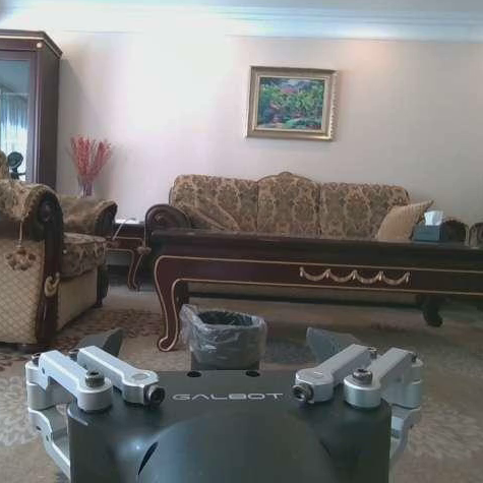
estimated width of the framed painting:
0.77 m
the framed painting depth estimate:
3.64 m
range the trash bin seen at (225, 340) to the framed painting seen at (292, 101):
3.07 m
